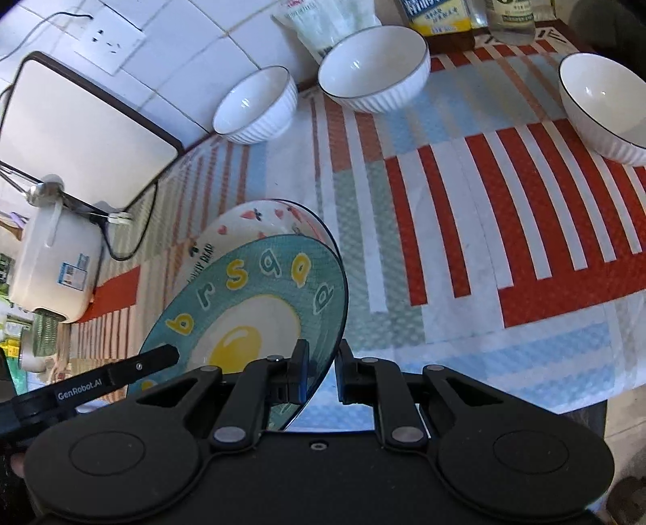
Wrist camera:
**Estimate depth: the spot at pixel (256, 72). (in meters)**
0.322

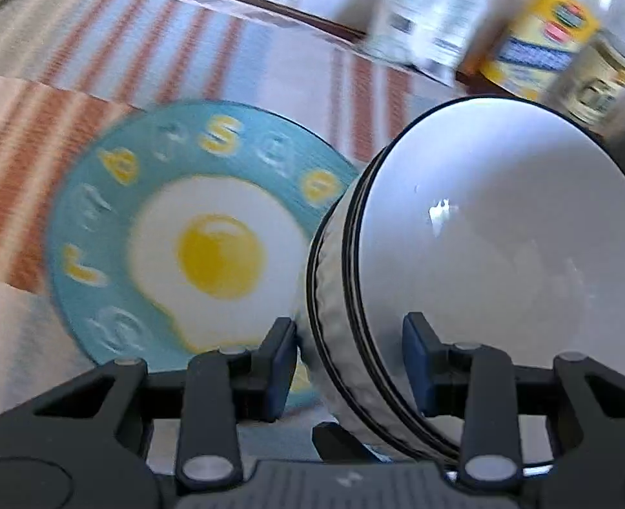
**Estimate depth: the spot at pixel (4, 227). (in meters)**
0.247

